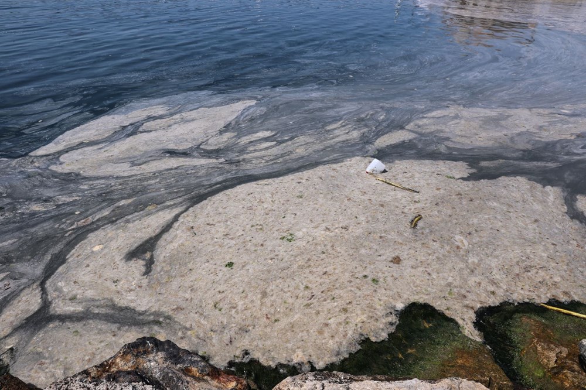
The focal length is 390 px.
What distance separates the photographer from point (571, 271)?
2803 millimetres

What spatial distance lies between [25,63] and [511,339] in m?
10.4

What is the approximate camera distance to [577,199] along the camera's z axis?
371cm

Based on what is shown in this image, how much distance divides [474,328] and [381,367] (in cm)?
67

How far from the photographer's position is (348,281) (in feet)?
8.91

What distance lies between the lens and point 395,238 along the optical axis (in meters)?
3.11

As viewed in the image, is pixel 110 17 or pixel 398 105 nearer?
pixel 398 105

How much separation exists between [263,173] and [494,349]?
2.76 m

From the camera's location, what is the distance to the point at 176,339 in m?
2.46

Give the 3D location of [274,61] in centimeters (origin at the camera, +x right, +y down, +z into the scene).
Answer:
(-42, -305, 877)

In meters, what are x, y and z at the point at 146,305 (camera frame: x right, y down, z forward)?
(-1.03, 0.78, 2.71)

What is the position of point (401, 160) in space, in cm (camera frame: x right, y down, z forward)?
(124, -40, 441)

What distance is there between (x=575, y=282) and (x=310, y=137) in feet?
10.7

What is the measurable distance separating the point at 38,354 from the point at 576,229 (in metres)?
4.16

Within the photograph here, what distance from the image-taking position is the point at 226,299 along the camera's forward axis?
268 cm

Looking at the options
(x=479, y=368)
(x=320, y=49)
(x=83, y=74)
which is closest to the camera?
(x=479, y=368)

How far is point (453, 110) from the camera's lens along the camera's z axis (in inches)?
228

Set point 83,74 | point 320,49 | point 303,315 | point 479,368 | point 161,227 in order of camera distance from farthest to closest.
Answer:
point 320,49
point 83,74
point 161,227
point 303,315
point 479,368

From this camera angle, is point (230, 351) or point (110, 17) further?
point (110, 17)

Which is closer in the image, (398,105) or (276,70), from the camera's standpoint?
(398,105)

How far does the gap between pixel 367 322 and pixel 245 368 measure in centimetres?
80

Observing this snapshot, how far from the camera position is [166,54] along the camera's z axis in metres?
9.32

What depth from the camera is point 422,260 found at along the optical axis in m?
2.88
